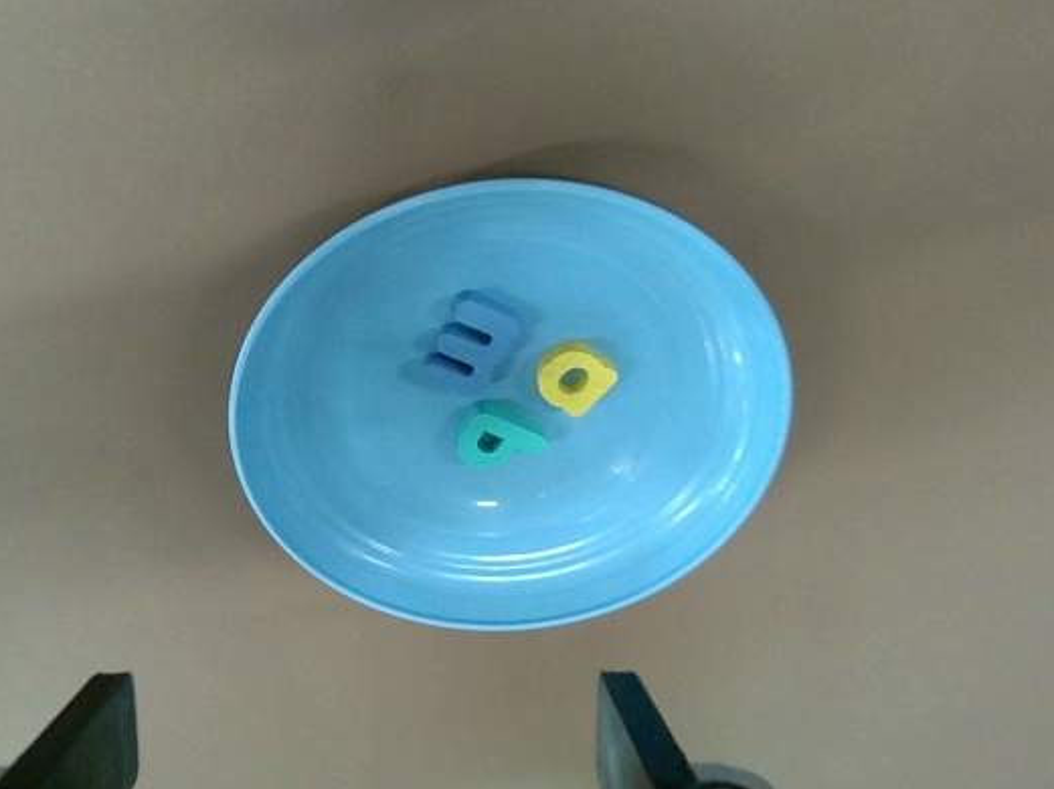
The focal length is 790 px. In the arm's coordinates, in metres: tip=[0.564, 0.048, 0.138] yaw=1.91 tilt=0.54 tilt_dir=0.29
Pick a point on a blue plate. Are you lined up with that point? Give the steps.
Blue plate: pixel (715, 504)
Going straight down, the gripper lands at: (396, 338)
Offset right in the picture ≈ 0.121 m
Offset up in the picture ≈ -0.067 m
Picture right, in the arm's axes = (cos(yaw), sin(yaw)) = (cos(1.91), sin(1.91)) = (-0.333, 0.943)
Picture up, in the arm's axes = (-sin(yaw), cos(yaw)) = (-0.943, -0.333)
Move = offset right * picture right + offset up * picture up = 0.121 * (-0.333, 0.943) + (-0.067) * (-0.943, -0.333) = (0.023, 0.136) m
Target = tip + move = (0.564, 0.048) + (0.023, 0.136) = (0.587, 0.184) m
Distance to move = sqrt(0.023^2 + 0.136^2) = 0.138 m
Lined up (within 0.02 m)? 0.138 >= 0.02, so no
